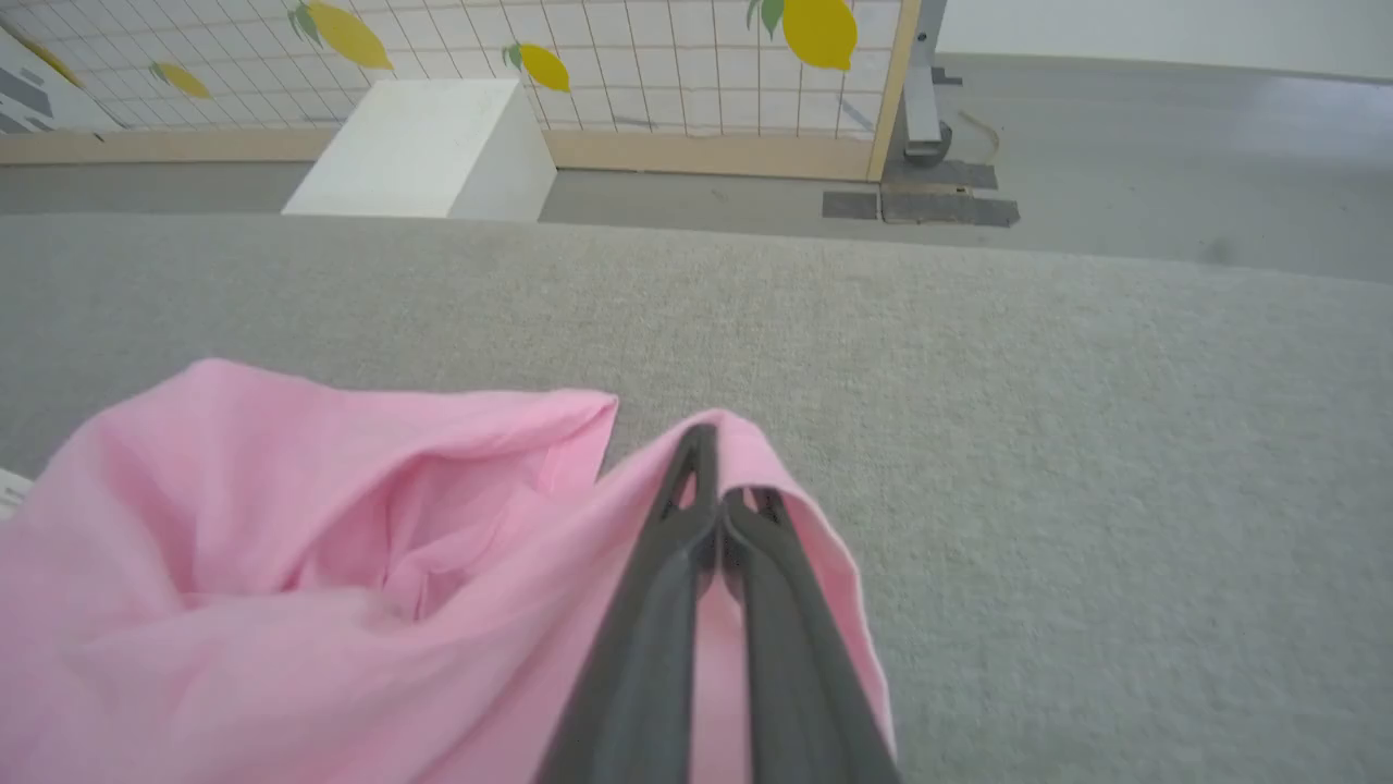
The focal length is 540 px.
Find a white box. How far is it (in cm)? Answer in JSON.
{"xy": [424, 147], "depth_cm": 64.8}
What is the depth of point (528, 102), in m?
0.723
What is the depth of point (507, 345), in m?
0.216
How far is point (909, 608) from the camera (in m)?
0.153
